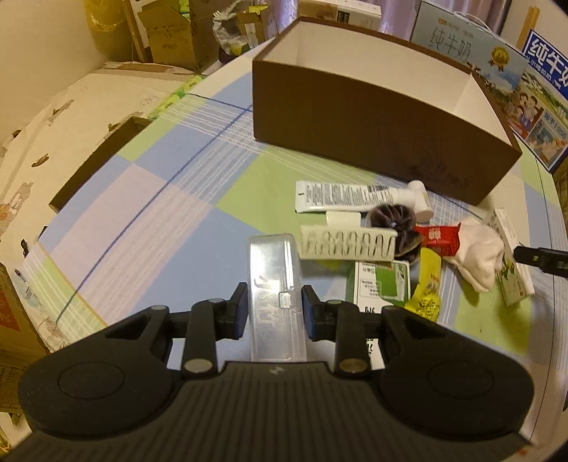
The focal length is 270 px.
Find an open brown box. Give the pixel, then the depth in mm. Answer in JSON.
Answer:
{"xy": [373, 142], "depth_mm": 289}

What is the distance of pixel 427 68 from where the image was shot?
0.368 m

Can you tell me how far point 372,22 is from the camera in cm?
40.7

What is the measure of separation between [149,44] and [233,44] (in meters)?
0.439

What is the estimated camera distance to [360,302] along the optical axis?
0.205 metres

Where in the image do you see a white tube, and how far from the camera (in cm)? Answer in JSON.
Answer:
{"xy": [341, 195], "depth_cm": 29.4}

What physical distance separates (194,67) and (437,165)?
1133 mm

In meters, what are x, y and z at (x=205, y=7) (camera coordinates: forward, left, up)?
(0.835, 0.313, 0.954)

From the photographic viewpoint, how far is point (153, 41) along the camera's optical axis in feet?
3.025

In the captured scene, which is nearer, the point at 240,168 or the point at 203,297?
the point at 203,297

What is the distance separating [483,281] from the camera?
0.207 meters

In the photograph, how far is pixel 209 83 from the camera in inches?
16.97

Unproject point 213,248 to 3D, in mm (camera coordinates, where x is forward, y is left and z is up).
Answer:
(261, 64, -23)

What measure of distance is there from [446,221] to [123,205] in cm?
40.8

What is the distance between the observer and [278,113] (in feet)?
0.977

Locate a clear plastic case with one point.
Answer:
(275,284)

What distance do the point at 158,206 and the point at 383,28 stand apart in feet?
4.928

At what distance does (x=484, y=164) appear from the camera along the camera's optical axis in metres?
0.246

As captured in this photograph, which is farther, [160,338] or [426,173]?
[426,173]

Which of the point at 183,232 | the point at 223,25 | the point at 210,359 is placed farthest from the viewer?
the point at 223,25
